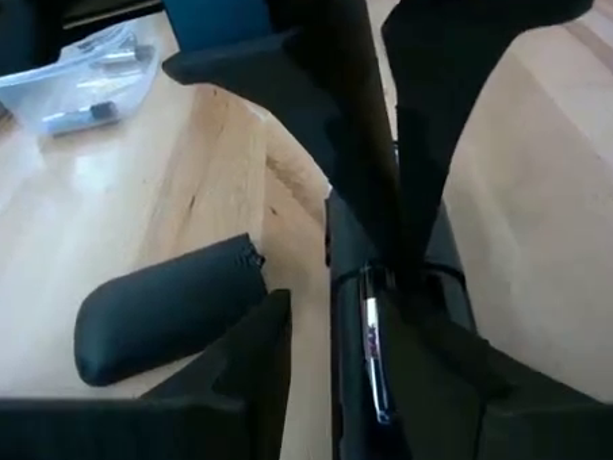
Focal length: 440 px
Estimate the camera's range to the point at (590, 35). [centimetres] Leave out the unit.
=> 24.8
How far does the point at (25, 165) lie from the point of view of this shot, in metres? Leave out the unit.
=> 0.247
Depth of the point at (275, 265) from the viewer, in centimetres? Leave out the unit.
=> 16.6
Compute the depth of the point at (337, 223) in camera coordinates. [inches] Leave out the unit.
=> 5.9
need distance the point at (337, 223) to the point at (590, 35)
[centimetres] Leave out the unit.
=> 20.8
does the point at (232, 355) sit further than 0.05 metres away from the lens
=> yes
